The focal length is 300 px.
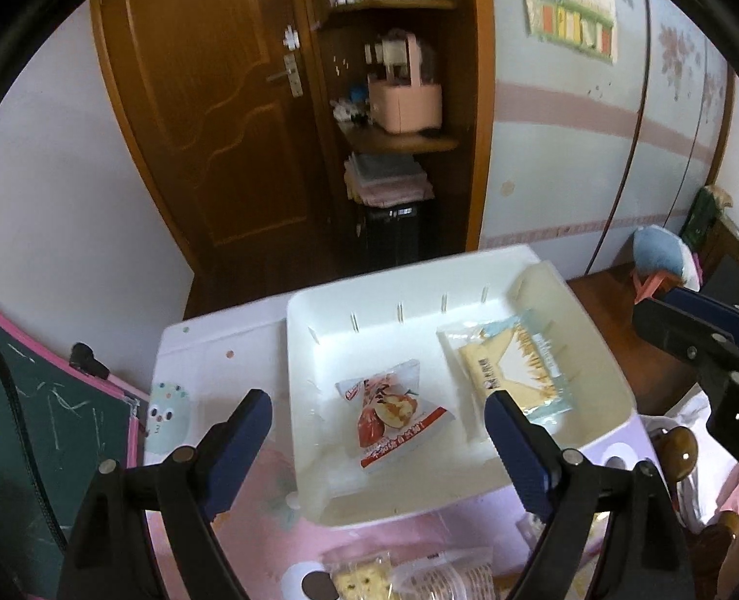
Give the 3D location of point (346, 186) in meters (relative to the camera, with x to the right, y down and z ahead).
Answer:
(-0.110, -0.529, 1.326)

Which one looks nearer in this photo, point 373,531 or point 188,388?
point 373,531

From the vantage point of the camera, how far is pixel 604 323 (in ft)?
3.543

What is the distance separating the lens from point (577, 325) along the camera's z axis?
0.894 ft

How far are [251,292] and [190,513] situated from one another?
4.865 ft

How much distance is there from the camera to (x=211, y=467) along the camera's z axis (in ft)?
0.207

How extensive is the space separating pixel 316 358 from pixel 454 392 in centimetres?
17.2

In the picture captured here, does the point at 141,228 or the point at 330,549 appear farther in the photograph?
the point at 141,228

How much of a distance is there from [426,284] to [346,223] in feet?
3.934

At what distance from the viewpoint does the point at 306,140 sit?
1154mm

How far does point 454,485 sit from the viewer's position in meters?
0.243

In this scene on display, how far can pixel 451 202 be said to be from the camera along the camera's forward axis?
0.914m

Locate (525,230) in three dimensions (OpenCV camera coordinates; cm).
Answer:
(55.9, -25.5, 95.0)

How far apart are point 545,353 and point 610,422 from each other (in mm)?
115

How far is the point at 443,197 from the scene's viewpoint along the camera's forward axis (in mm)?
967

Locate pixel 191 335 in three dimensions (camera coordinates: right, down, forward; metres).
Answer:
(-0.289, 0.054, 0.420)

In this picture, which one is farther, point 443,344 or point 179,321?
point 179,321

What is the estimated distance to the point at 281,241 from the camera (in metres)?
1.508

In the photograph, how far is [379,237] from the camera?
1.133 meters

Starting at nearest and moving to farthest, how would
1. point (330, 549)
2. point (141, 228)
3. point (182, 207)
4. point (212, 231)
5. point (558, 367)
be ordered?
point (330, 549)
point (558, 367)
point (141, 228)
point (182, 207)
point (212, 231)

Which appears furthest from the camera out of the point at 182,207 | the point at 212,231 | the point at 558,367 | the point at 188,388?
the point at 212,231

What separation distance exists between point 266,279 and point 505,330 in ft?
4.378

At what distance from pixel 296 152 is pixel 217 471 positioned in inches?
53.27
